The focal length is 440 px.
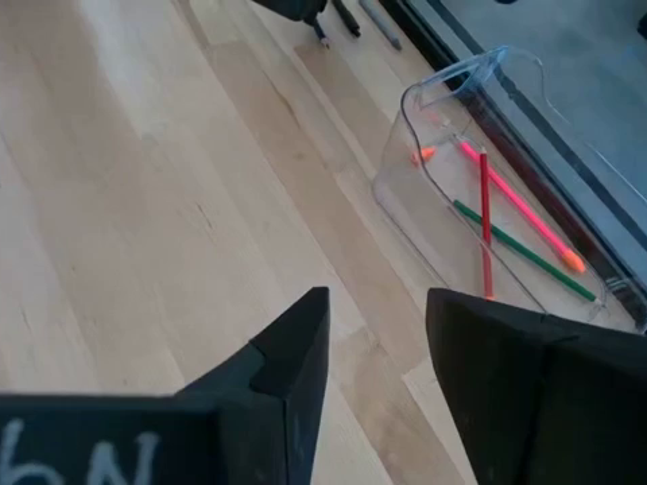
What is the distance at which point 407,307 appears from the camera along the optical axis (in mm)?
371

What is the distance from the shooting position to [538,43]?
2113mm

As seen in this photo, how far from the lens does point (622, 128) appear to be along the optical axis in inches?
77.87

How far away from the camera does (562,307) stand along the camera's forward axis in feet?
1.328

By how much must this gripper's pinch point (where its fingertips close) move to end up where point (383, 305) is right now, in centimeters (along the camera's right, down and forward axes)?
(3.6, 3.4, 25.9)

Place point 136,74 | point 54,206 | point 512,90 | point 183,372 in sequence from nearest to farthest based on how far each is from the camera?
point 183,372
point 54,206
point 136,74
point 512,90

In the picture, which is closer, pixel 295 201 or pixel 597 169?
pixel 295 201

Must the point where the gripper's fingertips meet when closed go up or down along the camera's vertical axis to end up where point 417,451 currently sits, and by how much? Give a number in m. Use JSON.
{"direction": "down", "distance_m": 0.136}

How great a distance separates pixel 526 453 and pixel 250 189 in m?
0.346

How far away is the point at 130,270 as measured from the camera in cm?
33.4

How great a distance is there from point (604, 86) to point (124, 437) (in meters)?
2.602

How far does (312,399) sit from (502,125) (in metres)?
0.463

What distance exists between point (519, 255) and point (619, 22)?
109.62 inches

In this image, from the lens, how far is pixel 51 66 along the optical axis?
0.396 m

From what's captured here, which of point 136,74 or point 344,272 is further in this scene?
point 136,74

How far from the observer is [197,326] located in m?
0.327

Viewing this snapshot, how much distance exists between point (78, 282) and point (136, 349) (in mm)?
66

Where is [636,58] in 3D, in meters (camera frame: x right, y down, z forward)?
(1.678, -0.985, 2.283)

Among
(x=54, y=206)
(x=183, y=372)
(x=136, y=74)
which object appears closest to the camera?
(x=183, y=372)

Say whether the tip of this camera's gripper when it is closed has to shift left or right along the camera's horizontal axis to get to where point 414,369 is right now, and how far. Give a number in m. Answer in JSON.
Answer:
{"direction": "right", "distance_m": 0.058}

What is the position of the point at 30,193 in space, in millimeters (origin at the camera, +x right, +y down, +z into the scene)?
(-225, -38, 343)

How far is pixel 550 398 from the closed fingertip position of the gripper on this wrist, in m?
0.053

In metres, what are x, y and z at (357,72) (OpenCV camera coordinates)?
(0.038, -0.186, 0.480)

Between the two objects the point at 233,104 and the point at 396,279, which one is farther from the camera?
the point at 233,104

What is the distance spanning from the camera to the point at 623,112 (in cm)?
203.3

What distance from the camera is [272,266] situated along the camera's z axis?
361mm

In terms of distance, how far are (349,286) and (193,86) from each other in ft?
0.789
